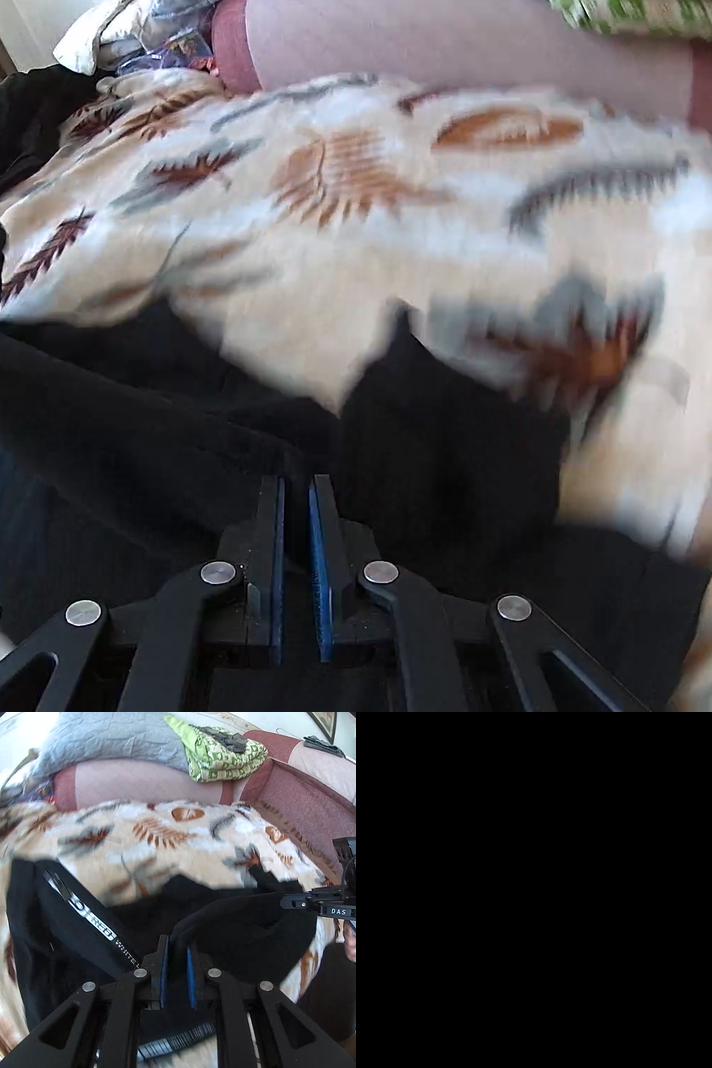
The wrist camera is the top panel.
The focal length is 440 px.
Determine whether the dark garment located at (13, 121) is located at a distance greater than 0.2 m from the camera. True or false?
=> True
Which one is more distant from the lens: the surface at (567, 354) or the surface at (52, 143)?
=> The surface at (52, 143)
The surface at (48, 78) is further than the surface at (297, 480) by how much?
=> 0.413 m
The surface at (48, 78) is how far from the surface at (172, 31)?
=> 0.268 m
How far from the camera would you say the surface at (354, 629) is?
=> 0.063 m
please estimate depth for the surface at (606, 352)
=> 0.208 m
